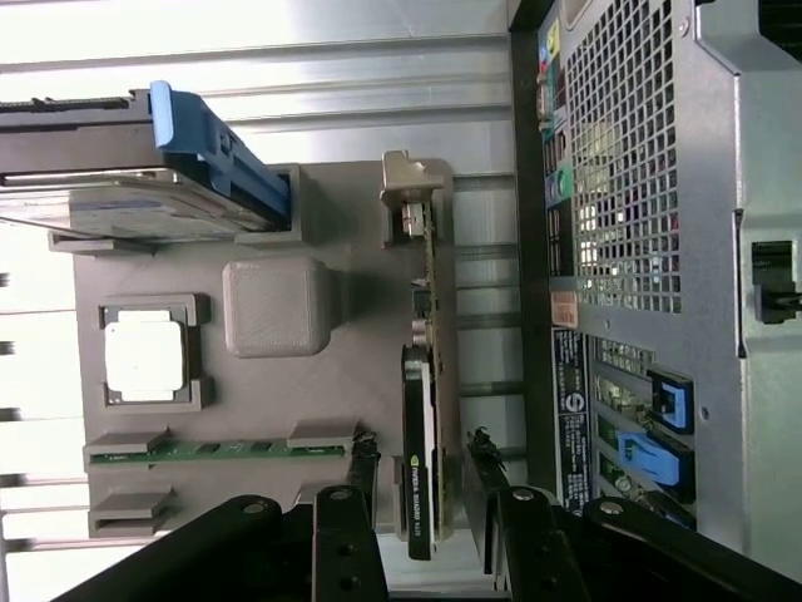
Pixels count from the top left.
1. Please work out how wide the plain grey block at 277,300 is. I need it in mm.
31 millimetres
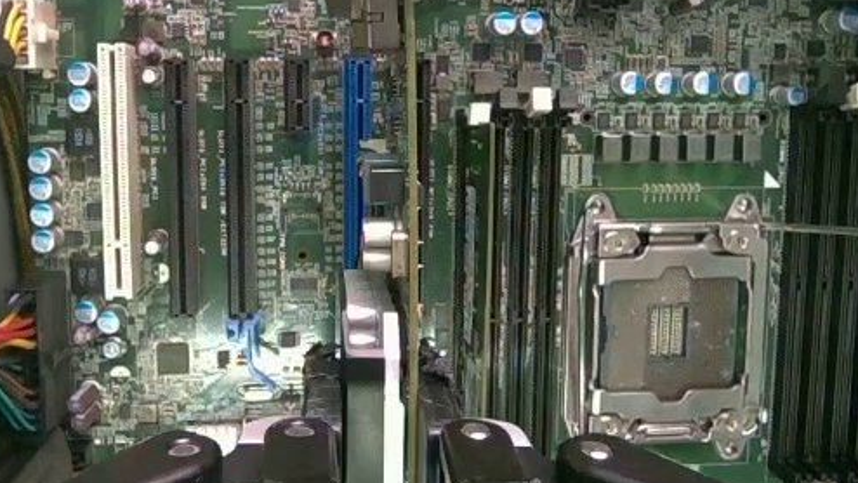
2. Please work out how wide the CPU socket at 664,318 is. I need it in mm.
78 millimetres
